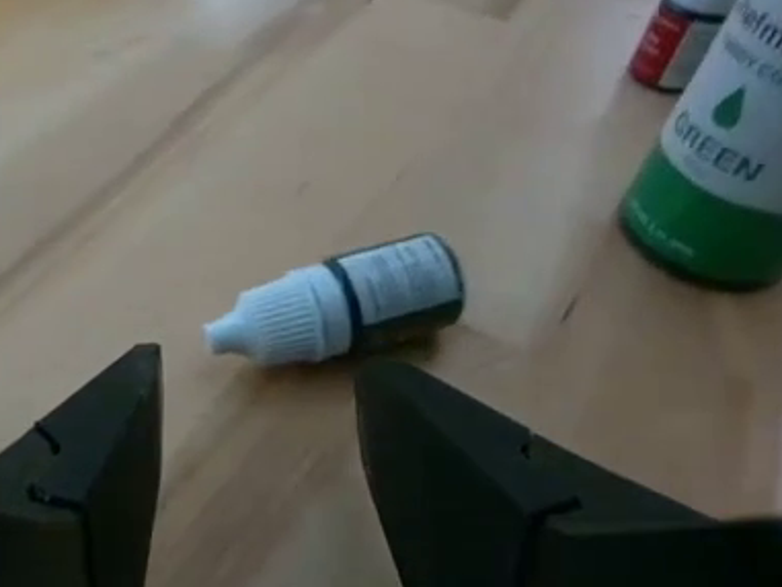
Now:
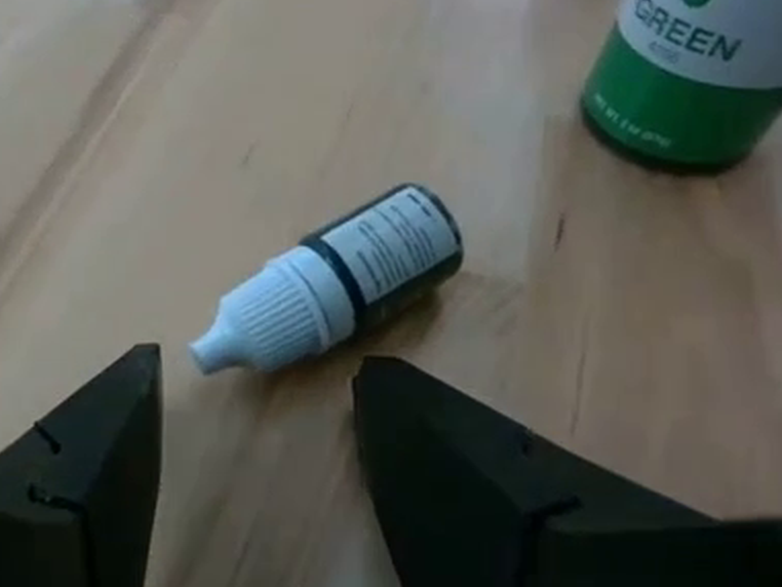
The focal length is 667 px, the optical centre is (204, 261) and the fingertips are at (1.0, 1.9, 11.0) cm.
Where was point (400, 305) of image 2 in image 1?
[398, 336]
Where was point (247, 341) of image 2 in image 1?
[254, 333]
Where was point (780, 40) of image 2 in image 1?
out of view
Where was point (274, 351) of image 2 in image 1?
[274, 348]
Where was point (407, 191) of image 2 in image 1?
[424, 238]
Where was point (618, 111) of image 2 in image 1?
[649, 216]
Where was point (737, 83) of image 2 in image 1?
[757, 204]
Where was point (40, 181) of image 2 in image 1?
[109, 181]
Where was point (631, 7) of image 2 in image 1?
[672, 122]
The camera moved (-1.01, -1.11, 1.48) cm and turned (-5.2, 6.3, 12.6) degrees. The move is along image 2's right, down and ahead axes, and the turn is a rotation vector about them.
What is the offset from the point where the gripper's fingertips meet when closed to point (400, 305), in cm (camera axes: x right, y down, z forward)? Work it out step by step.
In image 1: (398, 336)
Lens distortion: small
With the camera's turn undone = (398, 336) rotated by (5.2, -6.3, -12.6) degrees = (325, 240)
Disparity in x = 325 − 400 = -75 px
Pixels from centre = 325 − 204 = 121 px
Depth = (focal length × move right − pixels from centre × move ahead) ÷ disparity = (667 × (-1.01) − 121 × 1.48) ÷ (-75) = (-673.67 − 179.08) ÷ (-75) = -852.75 ÷ (-75) = 11.4 cm
Right of the camera = (x − centre x) × depth ÷ focal length = (400 − 204) × 11.4 ÷ 667 = 3.3 cm
Down from the camera = (y − centre y) × depth ÷ focal length = (305 − 261) × 11.4 ÷ 667 = 0.8 cm
Offset = (right, down, depth) − fingertips = (3.3, 0.8, 11.4) − (1.0, 1.9, 11.0) = (2.3, -1.1, 0.4) cm
Is that point where the fingertips would close? maybe
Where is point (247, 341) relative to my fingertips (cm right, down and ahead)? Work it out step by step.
In image 1: (254, 333)
Lens distortion: small
With the camera's turn undone = (254, 333) rotated by (5.2, -6.3, -12.6) degrees = (189, 268)
Disparity in y = 268 − 341 = -73 px
Pixels from centre = 268 − 261 = 7 px
Depth = (focal length × move down − pixels from centre × move ahead) ÷ disparity = (667 × (-1.11) − 7 × 1.48) ÷ (-73) = (-740.37 − 10.36) ÷ (-73) = -750.73 ÷ (-73) = 10.3 cm
Right of the camera = (x − centre x) × depth ÷ focal length = (247 − 204) × 10.3 ÷ 667 = 0.7 cm
Down from the camera = (y − centre y) × depth ÷ focal length = (341 − 261) × 10.3 ÷ 667 = 1.2 cm
Offset = (right, down, depth) − fingertips = (0.7, 1.2, 10.3) − (1.0, 1.9, 11.0) = (-0.3, -0.7, -0.7) cm
Is that point where the fingertips would close? yes
